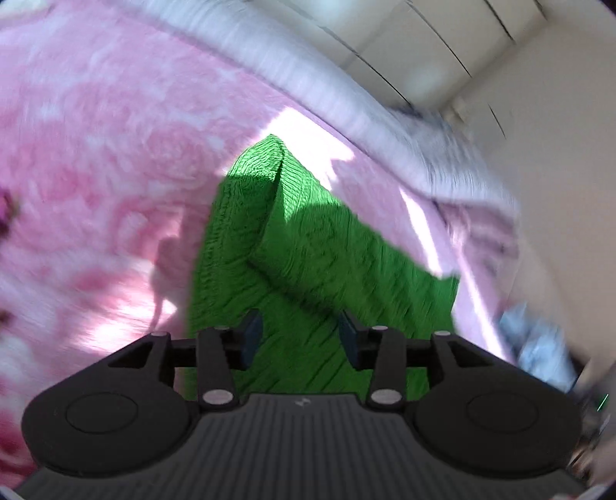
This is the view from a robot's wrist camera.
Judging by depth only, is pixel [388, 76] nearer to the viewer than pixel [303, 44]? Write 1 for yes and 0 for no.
0
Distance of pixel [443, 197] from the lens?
862 mm.
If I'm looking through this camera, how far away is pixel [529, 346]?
607 mm.
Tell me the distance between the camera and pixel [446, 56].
1611 mm.
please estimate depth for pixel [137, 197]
182 mm.
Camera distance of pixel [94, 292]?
124 mm.
